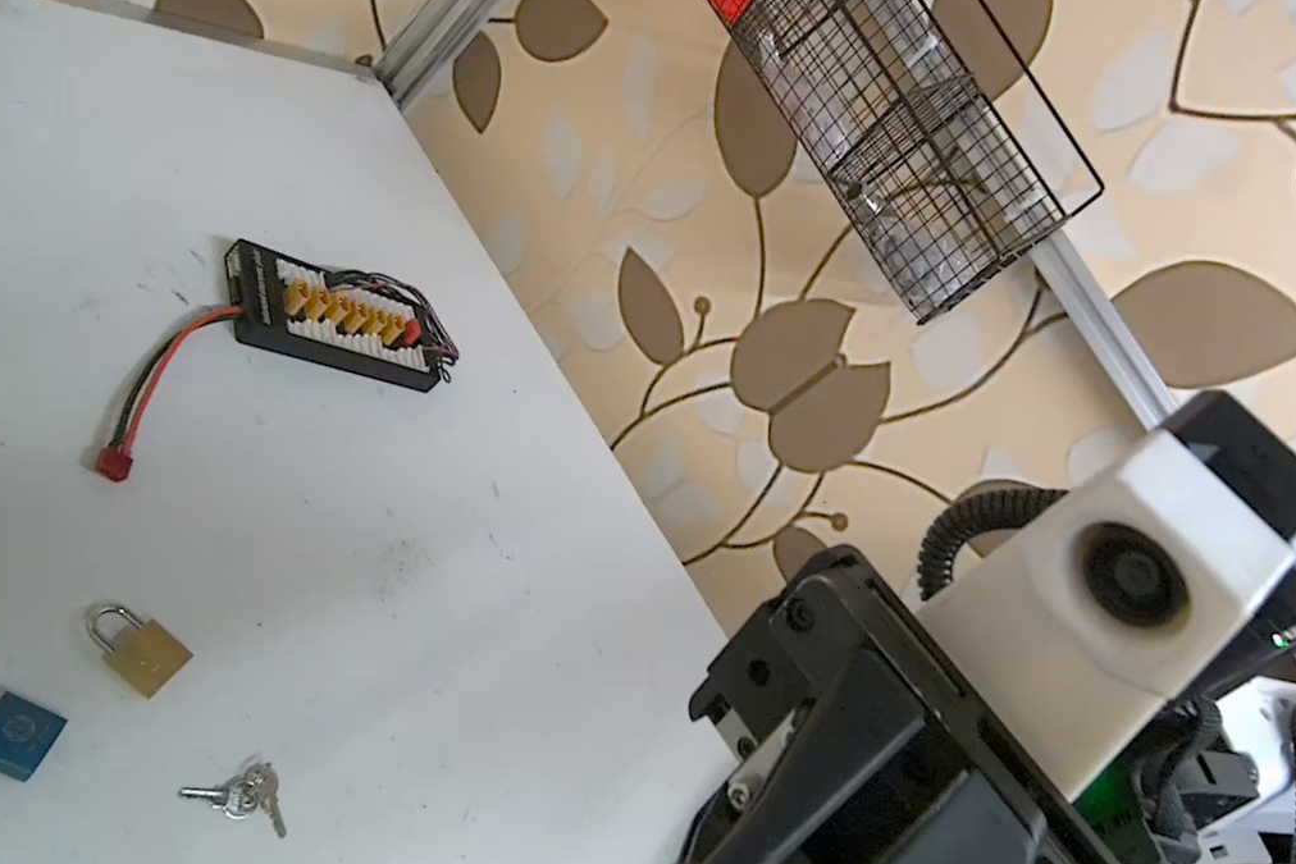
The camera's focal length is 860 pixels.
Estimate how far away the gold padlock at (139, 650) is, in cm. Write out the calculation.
Real span ≈ 4.5 cm
Opposite edges: (93, 608), (170, 678)
Apparent span = √((170 − 93)² + (678 − 608)²) = 104 px
Depth = focal length × real span / apparent span = 860 × 4.5 / 104 = 37.2 cm
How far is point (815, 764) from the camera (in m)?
0.164
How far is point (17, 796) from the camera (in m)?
0.327
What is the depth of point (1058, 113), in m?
0.682
